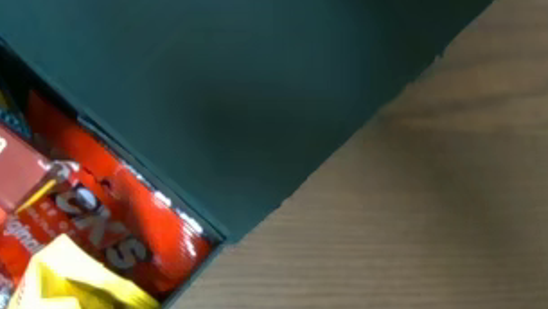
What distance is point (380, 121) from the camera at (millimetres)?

331

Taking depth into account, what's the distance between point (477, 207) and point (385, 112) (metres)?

0.077

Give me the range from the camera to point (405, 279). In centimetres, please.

31.9

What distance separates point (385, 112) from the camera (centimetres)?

33.2

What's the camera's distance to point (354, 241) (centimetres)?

31.8

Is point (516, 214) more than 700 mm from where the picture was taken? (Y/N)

N.

